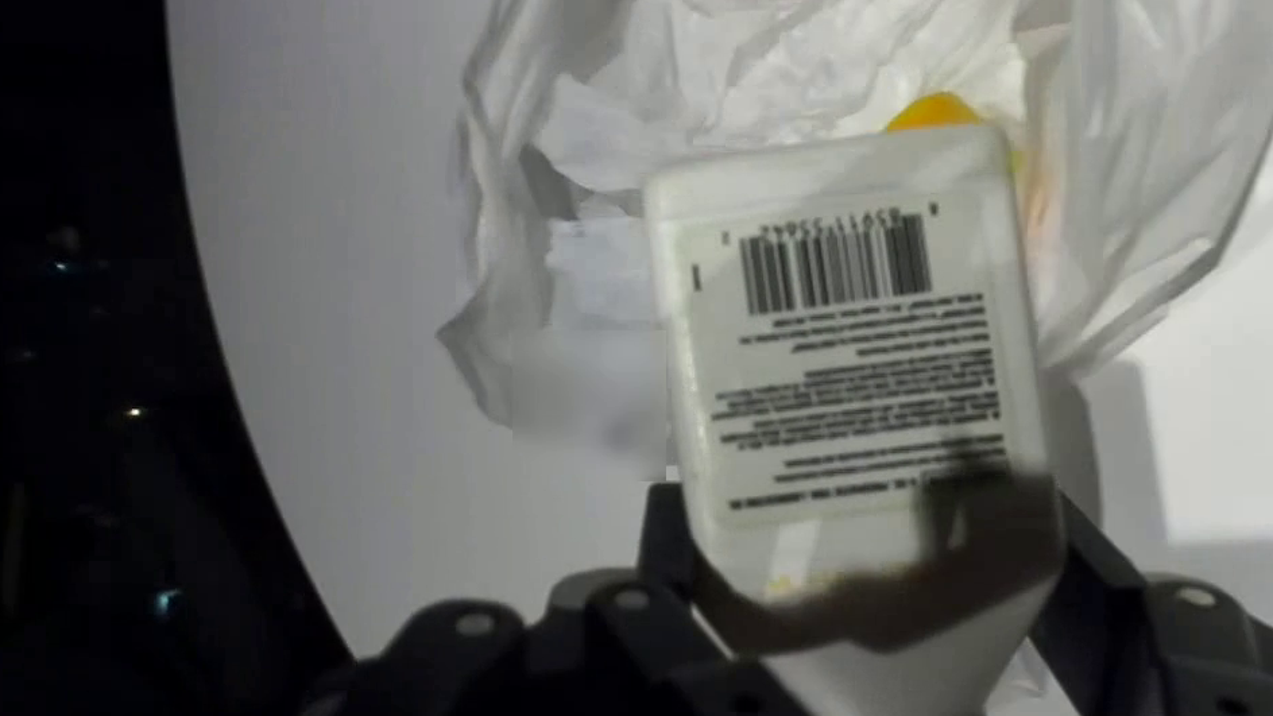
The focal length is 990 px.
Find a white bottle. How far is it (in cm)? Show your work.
Location: (836, 246)
Endpoints: (681, 473), (1042, 426)
Size in the image = √((1042 - 681)² + (473 - 426)²) = 364 px
Real size ≈ 5.2 cm
Depth = focal length × real size / size in the image = 990 × 5.2 / 364 = 14.1 cm
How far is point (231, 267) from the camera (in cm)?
72.9
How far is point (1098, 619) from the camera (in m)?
0.137
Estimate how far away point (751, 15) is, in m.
0.352
